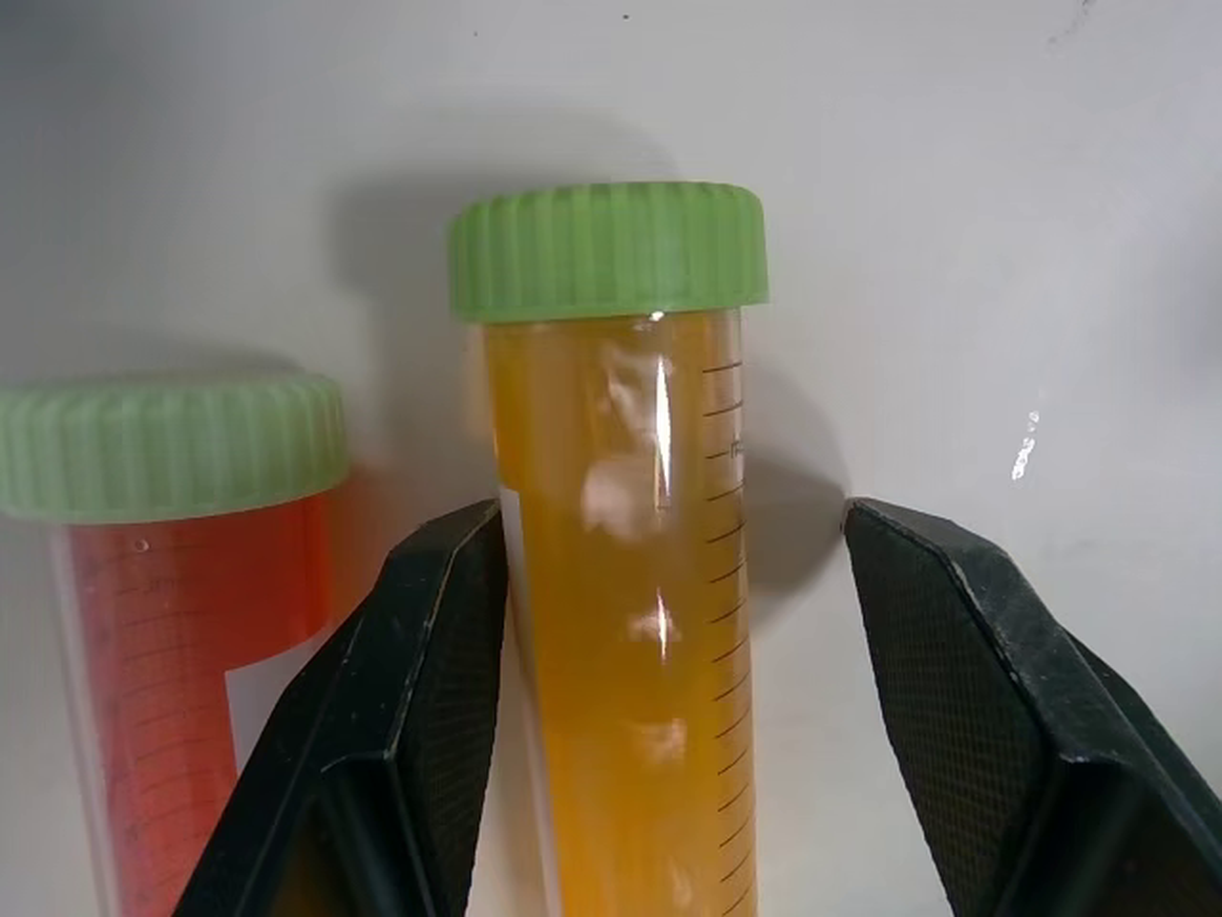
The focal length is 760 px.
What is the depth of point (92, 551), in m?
0.085
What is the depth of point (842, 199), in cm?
9.7
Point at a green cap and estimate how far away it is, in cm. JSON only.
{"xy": [652, 247], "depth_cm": 7.5}
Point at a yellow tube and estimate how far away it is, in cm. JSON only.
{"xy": [617, 411], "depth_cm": 8.0}
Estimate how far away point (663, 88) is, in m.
0.094
